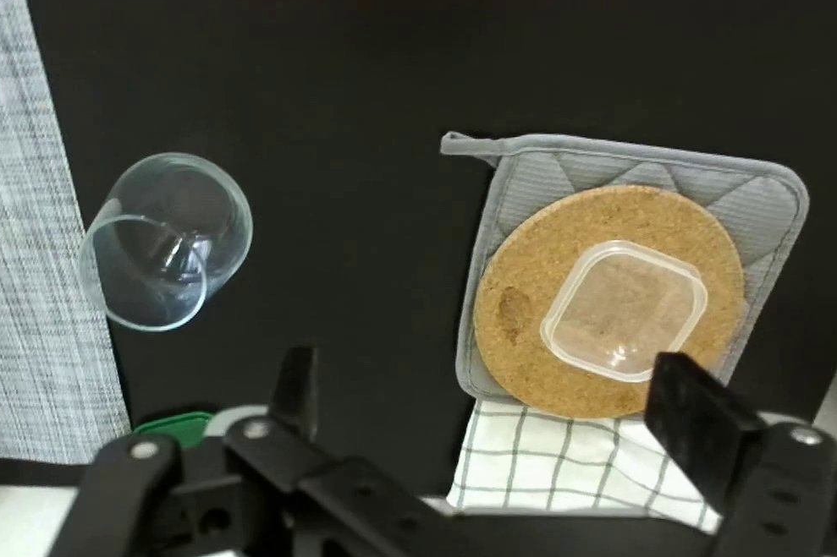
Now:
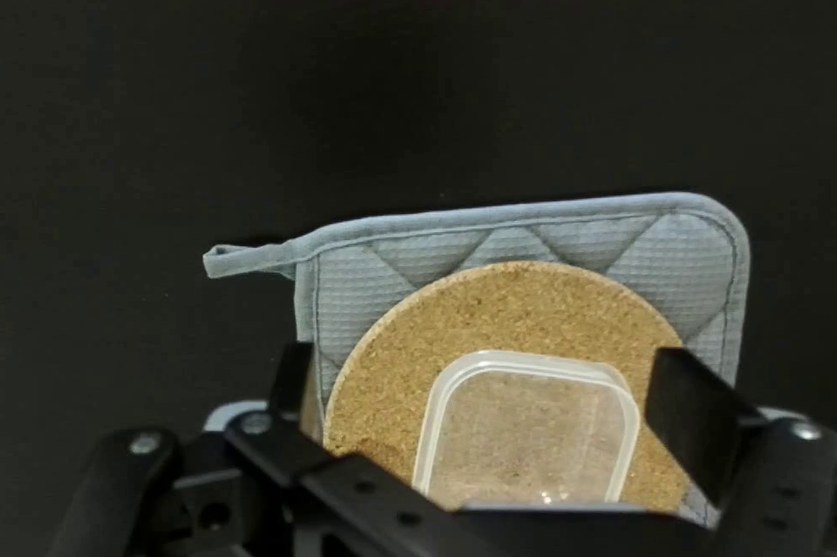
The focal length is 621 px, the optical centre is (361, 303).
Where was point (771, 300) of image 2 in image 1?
[808, 251]
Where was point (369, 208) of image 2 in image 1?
[562, 128]
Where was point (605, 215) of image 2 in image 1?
[720, 168]
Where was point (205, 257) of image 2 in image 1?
[443, 138]
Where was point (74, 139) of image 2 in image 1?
[382, 36]
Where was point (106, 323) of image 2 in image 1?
[356, 169]
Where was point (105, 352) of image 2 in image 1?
[348, 190]
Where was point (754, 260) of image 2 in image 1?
[807, 221]
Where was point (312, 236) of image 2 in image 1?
[519, 139]
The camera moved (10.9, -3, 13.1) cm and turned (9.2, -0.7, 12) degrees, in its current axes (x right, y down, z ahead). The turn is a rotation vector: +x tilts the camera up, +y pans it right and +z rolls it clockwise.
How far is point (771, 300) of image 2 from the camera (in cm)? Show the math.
Same point in image 1: (808, 251)
Lens distortion: small
Corrected for the turn = (808, 251) rotated by (-9.2, 0.7, -12) degrees = (804, 258)
Shift in y = 258 − 300 = -42 px
Pixels from centre = 258 − 303 = -45 px
Depth = (focal length × move down − pixels from centre × move ahead) ÷ shift = (621 × (-3) − (-45) × 13.1) ÷ (-42) = (-1863 − (-589.5)) ÷ (-42) = -1273.5 ÷ (-42) = 30.3 cm
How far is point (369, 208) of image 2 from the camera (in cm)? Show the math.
Same point in image 1: (562, 128)
Lens distortion: small
Corrected for the turn = (562, 128) rotated by (-9.2, 0.7, -12) degrees = (534, 194)
Shift in x = 534 − 369 = 165 px
Pixels from centre = 534 − 361 = 173 px
Depth = (focal length × move right − pixels from centre × move ahead) ÷ shift = (621 × 10.9 − 173 × 13.1) ÷ 165 = (6768.9 − 2266.3) ÷ 165 = 4502.6 ÷ 165 = 27.3 cm
